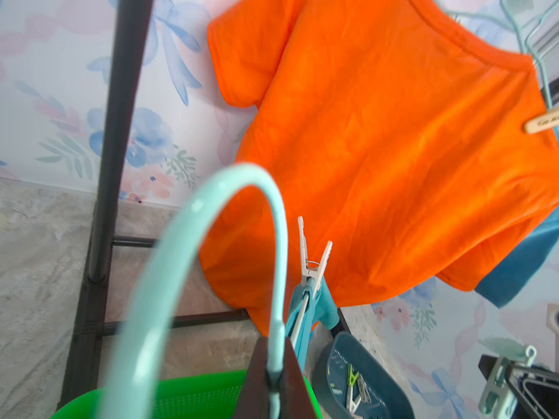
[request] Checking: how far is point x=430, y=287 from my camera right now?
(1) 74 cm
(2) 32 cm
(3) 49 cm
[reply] (1)
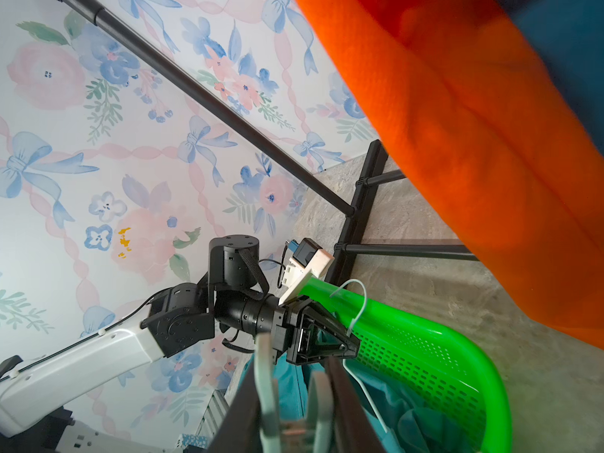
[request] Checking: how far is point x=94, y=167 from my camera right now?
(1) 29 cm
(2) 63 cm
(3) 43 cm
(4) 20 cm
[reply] (2)
